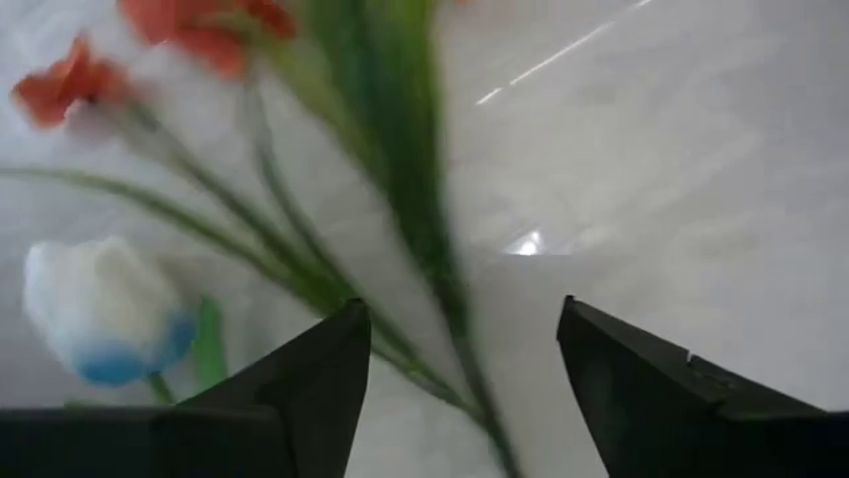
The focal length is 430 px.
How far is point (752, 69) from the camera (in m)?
0.15
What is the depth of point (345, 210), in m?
0.15
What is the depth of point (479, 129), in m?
0.15
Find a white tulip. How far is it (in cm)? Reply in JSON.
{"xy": [113, 320], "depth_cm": 13.0}
